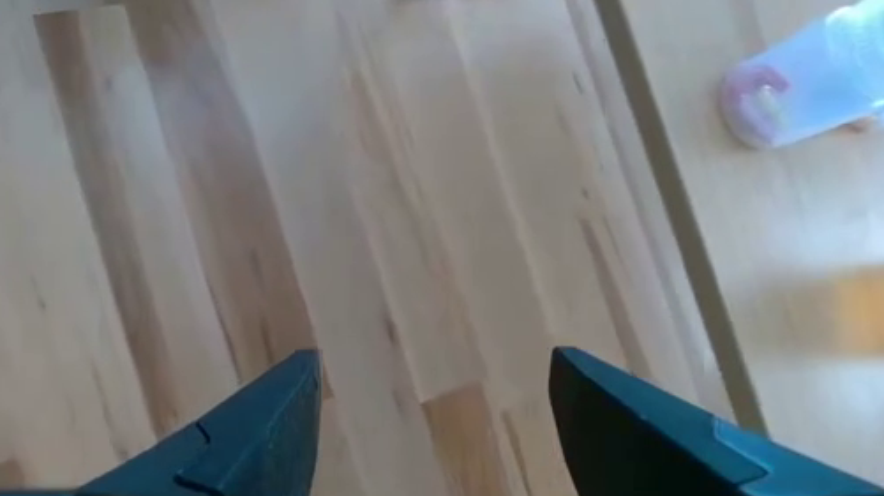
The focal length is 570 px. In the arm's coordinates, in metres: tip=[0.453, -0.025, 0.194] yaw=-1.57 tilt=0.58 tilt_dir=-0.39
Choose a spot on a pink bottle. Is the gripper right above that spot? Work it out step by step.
Pink bottle: at (849, 75)
Spot straight below the gripper: (317, 369)
Offset right in the picture ≈ 0.134 m
Offset up in the picture ≈ 0.087 m
Picture right, in the arm's axes = (cos(yaw), sin(yaw)) = (cos(-1.57), sin(-1.57)) = (0.001, -1.000)
Picture up, in the arm's axes = (-sin(yaw), cos(yaw)) = (1.000, 0.001)
Move = offset right * picture right + offset up * picture up = 0.134 * (0.001, -1.000) + 0.087 * (1.000, 0.001) = (0.087, -0.134) m
Target = tip + move = (0.453, -0.025) + (0.087, -0.134) = (0.540, -0.159) m
Distance to move = sqrt(0.087^2 + (-0.134)^2) = 0.160 m
Lined up (within 0.02 m)? 0.160 >= 0.02, so no
